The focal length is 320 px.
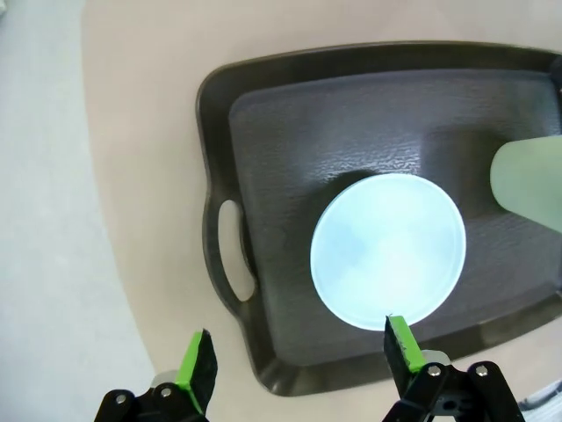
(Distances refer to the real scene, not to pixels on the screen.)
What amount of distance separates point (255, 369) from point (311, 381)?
0.175 feet

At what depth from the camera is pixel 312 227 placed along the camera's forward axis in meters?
0.245

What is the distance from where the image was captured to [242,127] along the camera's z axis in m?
0.228

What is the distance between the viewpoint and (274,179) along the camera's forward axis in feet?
0.782

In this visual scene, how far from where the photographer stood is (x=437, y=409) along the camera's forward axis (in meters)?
0.079

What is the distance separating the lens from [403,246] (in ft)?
0.755

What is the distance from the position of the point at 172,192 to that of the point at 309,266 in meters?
0.123

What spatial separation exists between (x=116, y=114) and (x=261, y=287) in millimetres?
183

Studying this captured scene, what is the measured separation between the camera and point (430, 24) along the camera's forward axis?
0.702 feet

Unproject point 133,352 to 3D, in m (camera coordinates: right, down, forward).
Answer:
(-0.138, 0.130, 0.268)

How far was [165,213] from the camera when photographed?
240mm

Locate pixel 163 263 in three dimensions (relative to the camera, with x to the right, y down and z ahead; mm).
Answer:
(-92, 37, 248)

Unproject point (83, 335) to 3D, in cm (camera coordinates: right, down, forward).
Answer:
(-18.9, 11.6, 26.0)

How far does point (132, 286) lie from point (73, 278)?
6.3 centimetres

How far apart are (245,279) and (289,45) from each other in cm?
18.7

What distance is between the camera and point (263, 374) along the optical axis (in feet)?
0.875

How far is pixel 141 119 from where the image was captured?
0.736ft

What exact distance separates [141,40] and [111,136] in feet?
0.269
